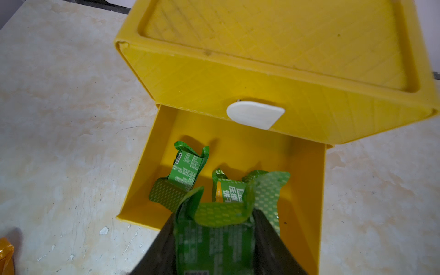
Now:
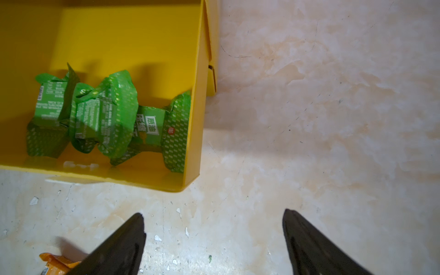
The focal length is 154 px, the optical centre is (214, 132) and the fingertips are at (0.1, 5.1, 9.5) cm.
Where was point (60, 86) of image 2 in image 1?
[195, 160]
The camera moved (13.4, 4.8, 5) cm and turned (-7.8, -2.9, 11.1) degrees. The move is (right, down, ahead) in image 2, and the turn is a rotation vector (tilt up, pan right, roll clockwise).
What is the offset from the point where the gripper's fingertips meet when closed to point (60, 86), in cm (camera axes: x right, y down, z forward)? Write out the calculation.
Same point in image 1: (195, 160)
Lens distortion: small
With the camera's turn undone = (195, 160) rotated by (7.8, 2.9, -11.1) degrees = (207, 141)
Shift in x = 207 - 60 = 147 px
Pixels from centre = 207 - 214 = -7 px
Depth = (focal length * move right - pixels from centre * move ahead) / shift = (154 * 13.4 - (-7) * 5) / 147 = (2063.6 - (-35)) / 147 = 2098.6 / 147 = 14.3 cm
Right of the camera: about -14.4 cm
Down from the camera: about -3.9 cm
Offset = (right, down, depth) - fingertips = (-14.4, -3.9, 14.3) - (0.1, 5.1, 9.5) = (-14.5, -9.0, 4.8) cm
Is that point where the fingertips would close? no
